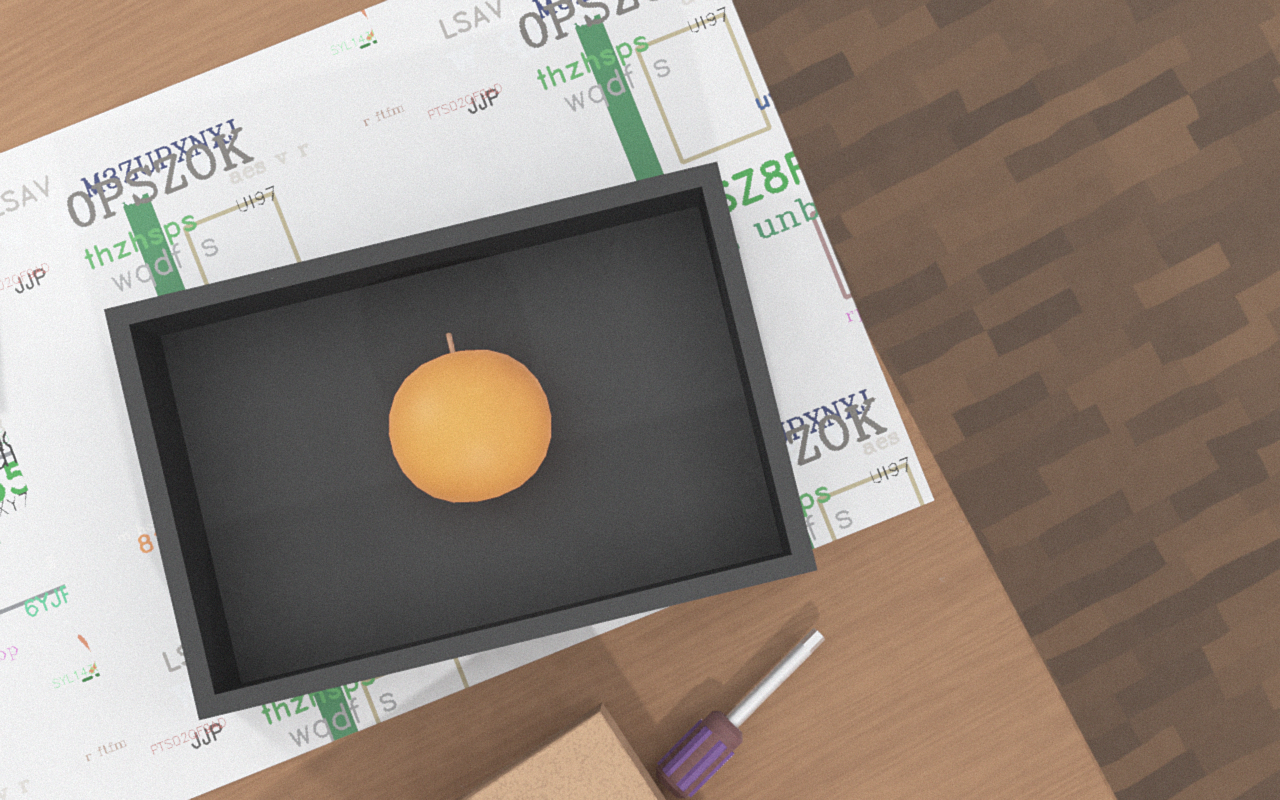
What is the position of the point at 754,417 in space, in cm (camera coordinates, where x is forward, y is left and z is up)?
(112.4, -5.6, -0.9)

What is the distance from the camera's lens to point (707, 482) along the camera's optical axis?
1.162 m

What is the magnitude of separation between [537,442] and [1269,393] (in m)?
1.102

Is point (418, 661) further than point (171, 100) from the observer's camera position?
No

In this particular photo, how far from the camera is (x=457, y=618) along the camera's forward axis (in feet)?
3.801

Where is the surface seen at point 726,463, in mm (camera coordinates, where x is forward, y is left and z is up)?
(1162, -44, -32)

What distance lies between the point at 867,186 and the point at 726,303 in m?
0.933

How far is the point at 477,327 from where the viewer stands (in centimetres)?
116.6

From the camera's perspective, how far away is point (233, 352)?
1165 mm

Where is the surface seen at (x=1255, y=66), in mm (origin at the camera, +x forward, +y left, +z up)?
(2041, -545, 295)

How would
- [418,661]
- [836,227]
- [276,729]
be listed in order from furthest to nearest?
1. [836,227]
2. [276,729]
3. [418,661]

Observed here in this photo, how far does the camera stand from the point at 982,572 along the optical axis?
1.163 meters

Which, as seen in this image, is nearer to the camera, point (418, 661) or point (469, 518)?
point (418, 661)

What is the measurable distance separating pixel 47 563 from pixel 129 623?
52 millimetres

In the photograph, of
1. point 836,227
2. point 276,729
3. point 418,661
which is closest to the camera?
point 418,661

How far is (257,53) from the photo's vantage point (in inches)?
46.29

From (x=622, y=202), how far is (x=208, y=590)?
0.279 metres

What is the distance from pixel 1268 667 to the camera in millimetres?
2015

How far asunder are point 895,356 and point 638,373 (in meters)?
0.894

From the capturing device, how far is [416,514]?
1.161m

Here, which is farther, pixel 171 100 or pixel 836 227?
pixel 836 227

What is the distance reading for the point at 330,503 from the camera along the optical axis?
116.2 cm

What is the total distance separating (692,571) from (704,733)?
81 mm
